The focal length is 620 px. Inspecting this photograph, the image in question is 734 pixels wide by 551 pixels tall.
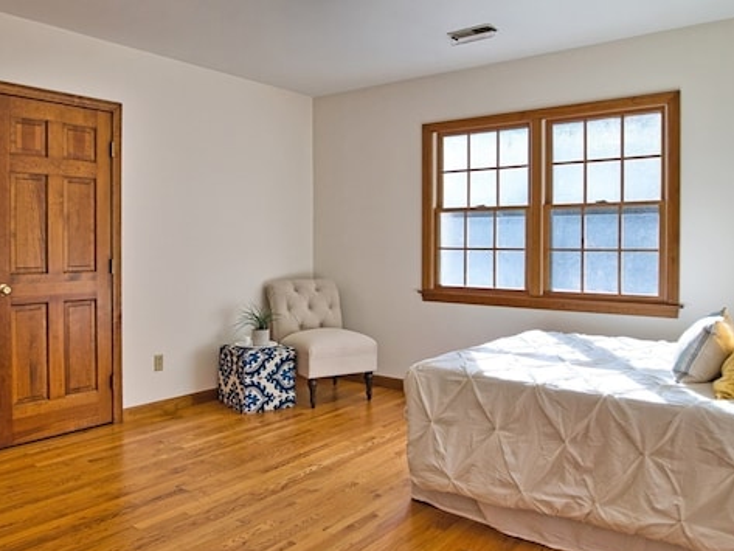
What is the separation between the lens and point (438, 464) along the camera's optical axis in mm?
2850

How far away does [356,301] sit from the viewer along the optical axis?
5.42m

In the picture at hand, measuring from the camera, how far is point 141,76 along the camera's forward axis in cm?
415

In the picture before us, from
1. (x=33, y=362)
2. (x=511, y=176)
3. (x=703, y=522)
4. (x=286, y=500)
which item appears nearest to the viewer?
(x=703, y=522)

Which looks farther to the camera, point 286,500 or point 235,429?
point 235,429

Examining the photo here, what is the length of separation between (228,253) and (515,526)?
302 cm

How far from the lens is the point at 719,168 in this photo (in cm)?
383

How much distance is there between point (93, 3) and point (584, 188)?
10.9ft

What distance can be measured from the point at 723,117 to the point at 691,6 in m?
0.69

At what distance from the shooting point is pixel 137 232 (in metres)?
4.18

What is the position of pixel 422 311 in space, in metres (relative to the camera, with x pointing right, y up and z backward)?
(0.44, -0.28, -5.07)

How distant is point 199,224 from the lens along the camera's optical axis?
4.61 metres

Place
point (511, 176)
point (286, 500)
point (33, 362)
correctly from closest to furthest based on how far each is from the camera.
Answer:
point (286, 500), point (33, 362), point (511, 176)

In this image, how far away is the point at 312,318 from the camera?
5.20 meters

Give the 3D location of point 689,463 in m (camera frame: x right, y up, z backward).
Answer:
(1.14, -0.66, -2.33)

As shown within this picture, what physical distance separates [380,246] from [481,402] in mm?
2654

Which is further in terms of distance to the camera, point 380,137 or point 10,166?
point 380,137

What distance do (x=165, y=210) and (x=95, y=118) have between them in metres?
0.79

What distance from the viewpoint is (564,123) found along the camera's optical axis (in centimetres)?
440

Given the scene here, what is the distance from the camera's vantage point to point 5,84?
3.44 meters

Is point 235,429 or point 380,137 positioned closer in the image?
point 235,429

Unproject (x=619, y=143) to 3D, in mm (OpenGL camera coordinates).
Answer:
(1681, 886, -4233)

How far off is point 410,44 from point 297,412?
2.67 m
